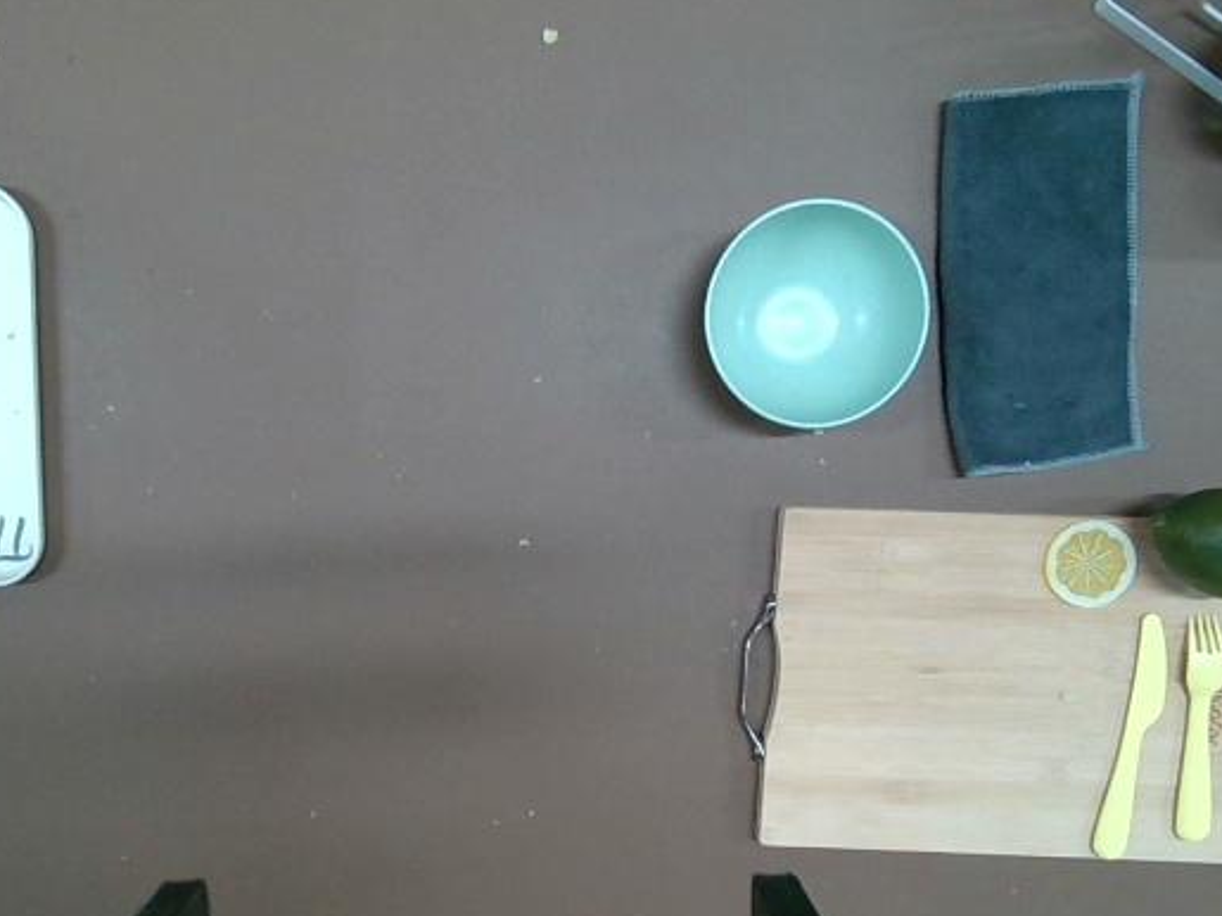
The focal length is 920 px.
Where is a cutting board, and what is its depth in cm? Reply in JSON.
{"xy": [964, 682], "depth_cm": 61.9}
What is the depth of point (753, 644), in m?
0.62
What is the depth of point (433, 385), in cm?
60.3
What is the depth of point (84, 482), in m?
0.62
